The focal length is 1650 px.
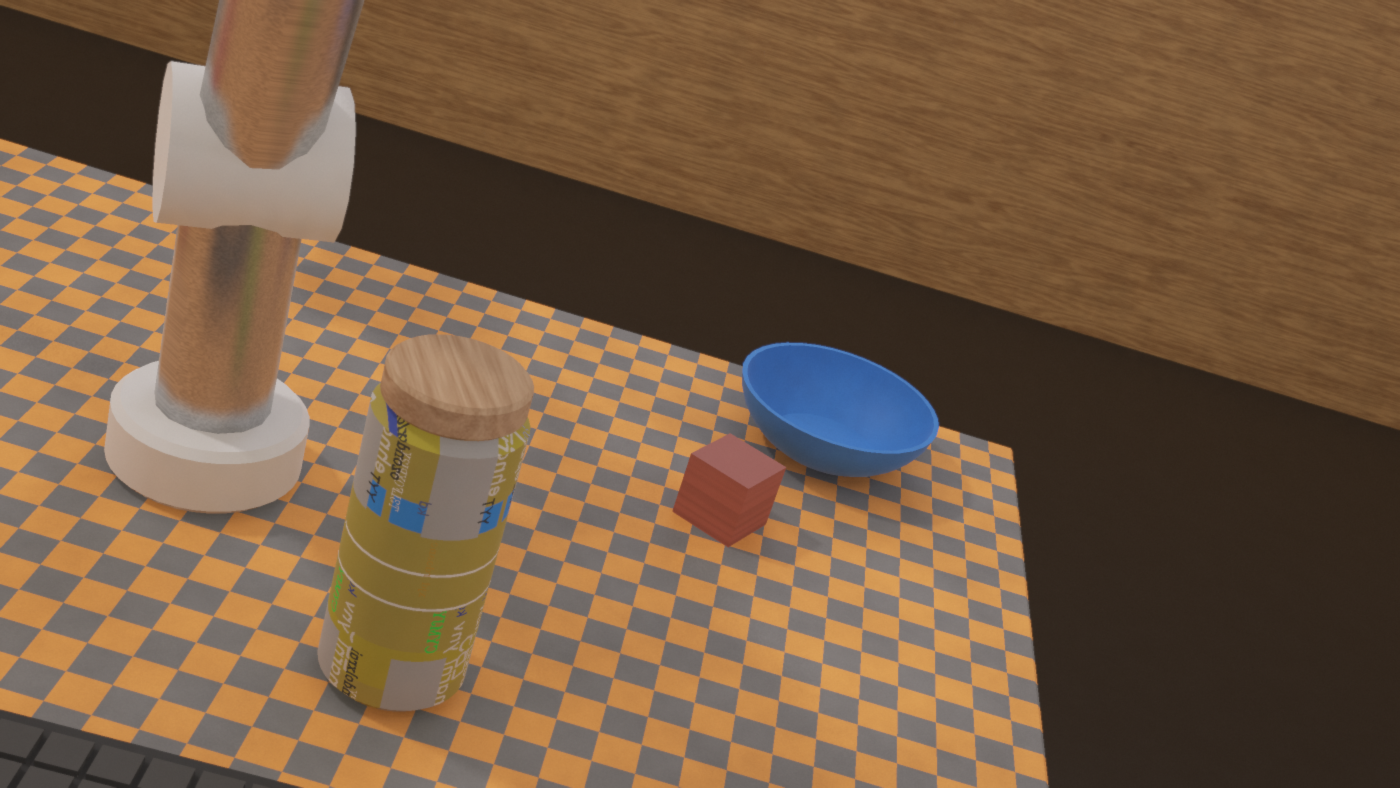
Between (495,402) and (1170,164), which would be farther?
(1170,164)

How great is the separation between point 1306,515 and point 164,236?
8.792 ft

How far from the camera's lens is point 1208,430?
341.5cm

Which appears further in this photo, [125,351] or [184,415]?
[125,351]

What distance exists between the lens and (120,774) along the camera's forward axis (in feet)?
1.977

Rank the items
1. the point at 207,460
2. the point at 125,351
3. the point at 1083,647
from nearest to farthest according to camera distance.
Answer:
the point at 207,460, the point at 125,351, the point at 1083,647

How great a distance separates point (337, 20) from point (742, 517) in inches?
13.74

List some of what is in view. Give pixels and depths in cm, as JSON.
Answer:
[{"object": "bowl", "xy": [836, 409], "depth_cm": 102.6}]

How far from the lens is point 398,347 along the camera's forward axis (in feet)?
2.124

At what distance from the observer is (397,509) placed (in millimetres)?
641

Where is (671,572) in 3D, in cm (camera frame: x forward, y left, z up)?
(84.0, 1.4, -9.1)

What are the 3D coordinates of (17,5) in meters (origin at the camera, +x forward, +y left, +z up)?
(3.590, 1.481, 0.843)

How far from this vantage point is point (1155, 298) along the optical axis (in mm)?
3624

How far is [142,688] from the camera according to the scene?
2.188 ft

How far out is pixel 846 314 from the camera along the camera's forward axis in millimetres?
3416

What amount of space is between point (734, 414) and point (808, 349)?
0.065 meters

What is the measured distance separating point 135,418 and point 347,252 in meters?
0.300

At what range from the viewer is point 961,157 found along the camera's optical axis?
352.4 centimetres
